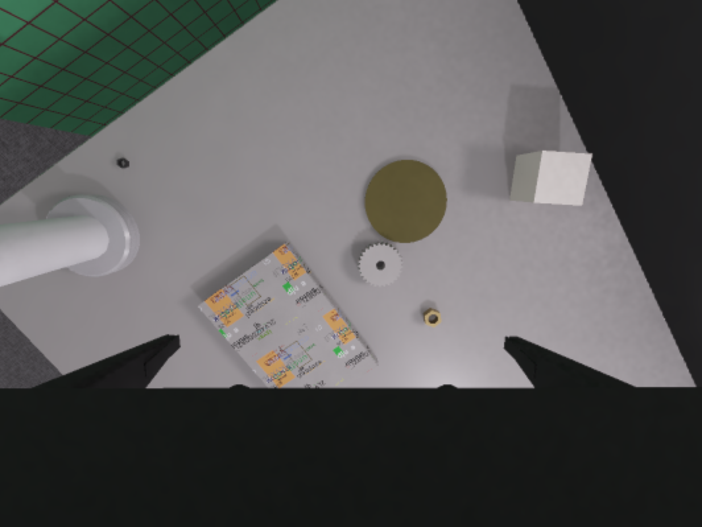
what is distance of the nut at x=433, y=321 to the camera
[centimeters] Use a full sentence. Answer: The distance between the lens and the nut at x=433, y=321 is 40.0cm.
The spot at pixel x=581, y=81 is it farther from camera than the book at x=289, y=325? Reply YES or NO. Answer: YES
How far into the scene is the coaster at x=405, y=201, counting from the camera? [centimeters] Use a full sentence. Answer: The camera depth at the coaster at x=405, y=201 is 36.6cm.
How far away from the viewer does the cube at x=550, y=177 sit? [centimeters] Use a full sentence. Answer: The cube at x=550, y=177 is at a depth of 31.5cm.
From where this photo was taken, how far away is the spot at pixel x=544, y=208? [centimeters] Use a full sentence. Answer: The spot at pixel x=544, y=208 lies at roughly 37.2cm from the camera.
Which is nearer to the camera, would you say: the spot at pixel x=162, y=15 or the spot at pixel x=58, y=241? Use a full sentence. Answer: Between the spot at pixel x=162, y=15 and the spot at pixel x=58, y=241, the one that comes first in depth is the spot at pixel x=58, y=241.
